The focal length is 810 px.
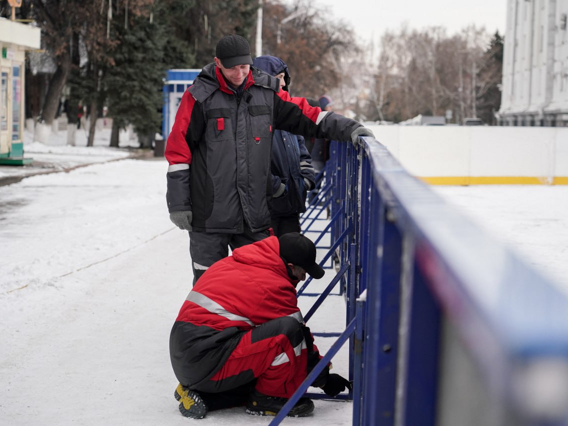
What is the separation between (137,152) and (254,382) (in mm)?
27603

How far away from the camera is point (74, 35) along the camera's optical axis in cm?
2961

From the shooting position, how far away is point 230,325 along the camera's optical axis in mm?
3490

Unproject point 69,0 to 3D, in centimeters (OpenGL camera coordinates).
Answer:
(-704, 696, -2655)

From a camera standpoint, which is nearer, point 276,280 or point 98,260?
point 276,280

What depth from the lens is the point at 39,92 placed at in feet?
149

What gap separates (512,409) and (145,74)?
100 ft

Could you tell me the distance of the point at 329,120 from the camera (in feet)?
14.1

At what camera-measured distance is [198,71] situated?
28001mm

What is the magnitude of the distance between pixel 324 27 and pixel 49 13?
1301 inches

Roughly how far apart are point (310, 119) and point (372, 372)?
2.51 meters

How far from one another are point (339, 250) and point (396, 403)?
5.08 m

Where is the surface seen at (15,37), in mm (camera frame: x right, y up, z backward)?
(-6474, 4244, -19549)

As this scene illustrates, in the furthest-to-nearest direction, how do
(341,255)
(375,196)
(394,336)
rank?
(341,255) > (375,196) > (394,336)

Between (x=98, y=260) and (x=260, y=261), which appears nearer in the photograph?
(x=260, y=261)

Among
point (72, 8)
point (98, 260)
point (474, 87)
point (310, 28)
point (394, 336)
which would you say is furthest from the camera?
point (474, 87)

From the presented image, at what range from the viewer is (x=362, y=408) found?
9.16ft

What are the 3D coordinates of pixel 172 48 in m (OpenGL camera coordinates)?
(-4.60, 6.75, -33.28)

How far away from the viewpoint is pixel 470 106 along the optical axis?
71495 mm

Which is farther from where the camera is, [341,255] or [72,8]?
[72,8]

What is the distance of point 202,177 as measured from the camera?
4.27 metres

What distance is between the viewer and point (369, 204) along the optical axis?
126 inches

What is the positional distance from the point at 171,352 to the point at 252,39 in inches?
1552
